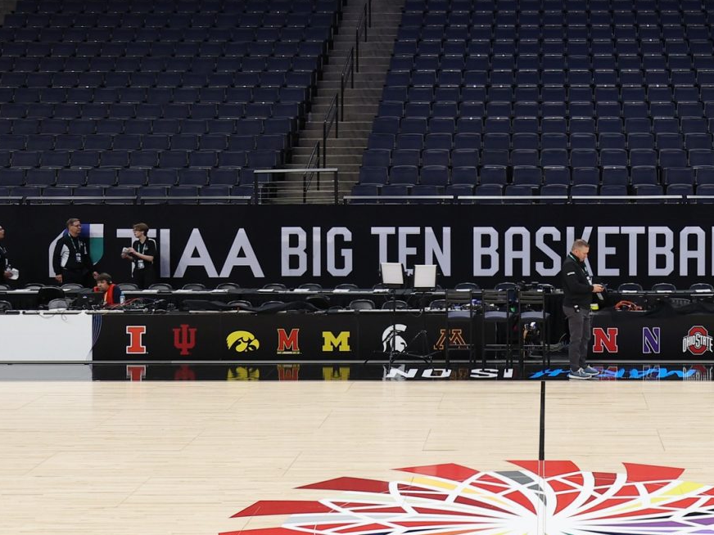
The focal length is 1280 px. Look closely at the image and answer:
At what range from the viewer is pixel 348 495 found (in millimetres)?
9200

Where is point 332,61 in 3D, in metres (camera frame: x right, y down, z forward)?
(-0.43, -3.74, 23.29)

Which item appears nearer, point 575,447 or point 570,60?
point 575,447

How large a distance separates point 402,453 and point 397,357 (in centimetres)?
469

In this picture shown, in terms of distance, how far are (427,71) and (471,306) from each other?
25.2ft

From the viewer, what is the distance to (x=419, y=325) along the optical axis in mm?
15157

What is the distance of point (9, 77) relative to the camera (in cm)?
2250

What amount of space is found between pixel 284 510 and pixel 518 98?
13004mm

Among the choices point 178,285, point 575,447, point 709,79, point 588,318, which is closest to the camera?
point 575,447

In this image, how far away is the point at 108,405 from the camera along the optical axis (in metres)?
13.1

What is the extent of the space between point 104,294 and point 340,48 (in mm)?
8915

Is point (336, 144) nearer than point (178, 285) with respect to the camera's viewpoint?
No

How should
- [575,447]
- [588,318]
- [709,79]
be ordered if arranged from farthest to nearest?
1. [709,79]
2. [588,318]
3. [575,447]

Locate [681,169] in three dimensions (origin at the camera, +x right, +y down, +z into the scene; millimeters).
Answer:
(4725, -1421, 18203)

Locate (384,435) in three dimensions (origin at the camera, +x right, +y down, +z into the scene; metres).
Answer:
(0.25, 1.46, 11.24)

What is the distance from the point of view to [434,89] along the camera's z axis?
834 inches

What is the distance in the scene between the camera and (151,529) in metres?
8.50

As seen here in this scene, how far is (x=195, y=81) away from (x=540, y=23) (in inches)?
248

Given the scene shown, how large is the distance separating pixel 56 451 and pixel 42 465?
51 cm

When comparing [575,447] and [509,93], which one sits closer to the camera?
[575,447]

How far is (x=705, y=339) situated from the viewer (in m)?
14.7

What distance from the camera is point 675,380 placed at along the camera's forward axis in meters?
14.0

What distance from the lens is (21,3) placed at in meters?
25.4
